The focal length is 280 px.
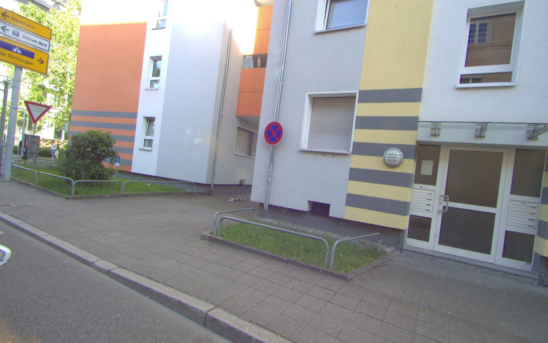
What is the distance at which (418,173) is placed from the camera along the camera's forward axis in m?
6.02

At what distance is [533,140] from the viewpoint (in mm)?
4824

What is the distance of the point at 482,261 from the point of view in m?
5.40

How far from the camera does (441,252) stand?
5.75 m

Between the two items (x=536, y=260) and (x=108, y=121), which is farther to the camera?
(x=108, y=121)

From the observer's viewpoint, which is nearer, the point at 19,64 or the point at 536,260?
the point at 536,260

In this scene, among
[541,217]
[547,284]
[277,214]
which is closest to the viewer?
[547,284]

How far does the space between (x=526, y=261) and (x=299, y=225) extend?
437 centimetres

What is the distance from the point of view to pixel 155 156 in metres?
13.1

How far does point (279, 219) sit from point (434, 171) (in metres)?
3.69

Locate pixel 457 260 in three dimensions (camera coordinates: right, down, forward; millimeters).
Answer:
(3433, 1469, 5313)

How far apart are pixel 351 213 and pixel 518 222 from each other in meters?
2.97

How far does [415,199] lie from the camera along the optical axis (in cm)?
603

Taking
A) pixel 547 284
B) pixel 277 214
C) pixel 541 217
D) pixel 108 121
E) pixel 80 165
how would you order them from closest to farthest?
1. pixel 547 284
2. pixel 541 217
3. pixel 277 214
4. pixel 80 165
5. pixel 108 121

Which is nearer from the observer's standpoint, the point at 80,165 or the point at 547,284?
the point at 547,284

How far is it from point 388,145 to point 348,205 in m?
1.50

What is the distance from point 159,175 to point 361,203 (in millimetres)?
10003

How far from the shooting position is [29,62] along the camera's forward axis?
31.4 feet

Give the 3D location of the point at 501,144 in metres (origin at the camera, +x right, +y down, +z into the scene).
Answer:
(4.06, -0.59, 5.04)

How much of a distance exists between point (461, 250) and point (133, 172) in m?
13.5

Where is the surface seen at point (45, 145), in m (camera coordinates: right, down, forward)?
(-29.45, -4.10, 36.04)

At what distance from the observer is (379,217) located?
595 cm

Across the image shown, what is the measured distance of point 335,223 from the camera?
6591 millimetres
